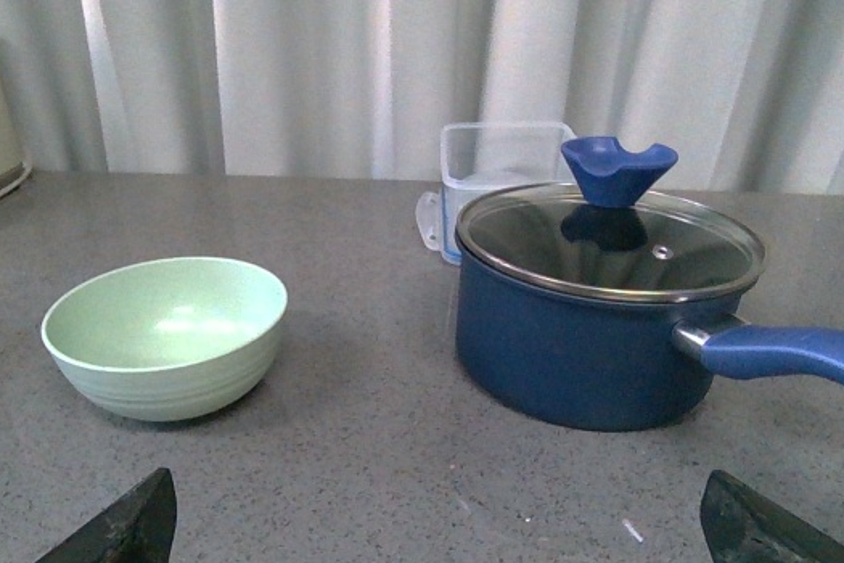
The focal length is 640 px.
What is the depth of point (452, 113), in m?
0.73
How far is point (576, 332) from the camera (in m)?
0.33
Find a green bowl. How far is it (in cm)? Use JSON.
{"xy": [164, 338], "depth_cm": 41.8}
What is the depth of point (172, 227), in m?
0.64
